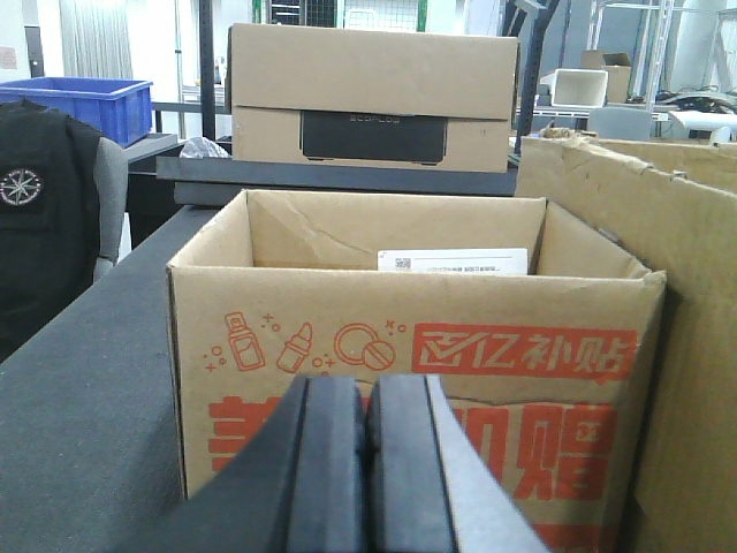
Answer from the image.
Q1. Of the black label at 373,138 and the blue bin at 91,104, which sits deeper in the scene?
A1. the blue bin

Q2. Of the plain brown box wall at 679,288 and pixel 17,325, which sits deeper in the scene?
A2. pixel 17,325

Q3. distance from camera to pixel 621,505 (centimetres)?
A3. 26.4 centimetres

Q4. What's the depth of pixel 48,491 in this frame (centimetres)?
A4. 33.1 centimetres

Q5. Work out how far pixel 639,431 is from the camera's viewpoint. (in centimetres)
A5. 25.3 centimetres

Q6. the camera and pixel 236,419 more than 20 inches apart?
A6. no

